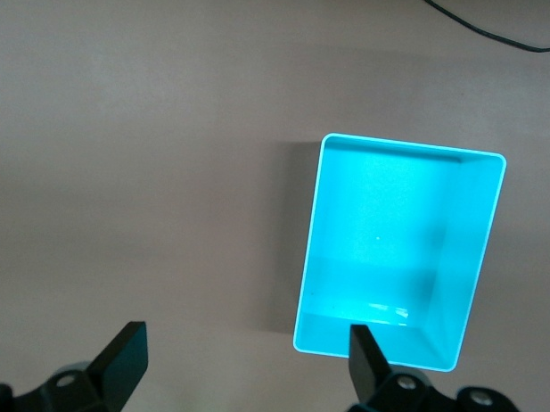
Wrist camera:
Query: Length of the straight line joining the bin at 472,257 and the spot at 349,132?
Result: 24.4cm
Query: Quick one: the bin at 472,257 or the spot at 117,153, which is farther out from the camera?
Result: the spot at 117,153
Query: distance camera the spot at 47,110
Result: 54.4cm
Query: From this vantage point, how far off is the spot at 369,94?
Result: 51.2cm
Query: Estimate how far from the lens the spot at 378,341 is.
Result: 51.8cm
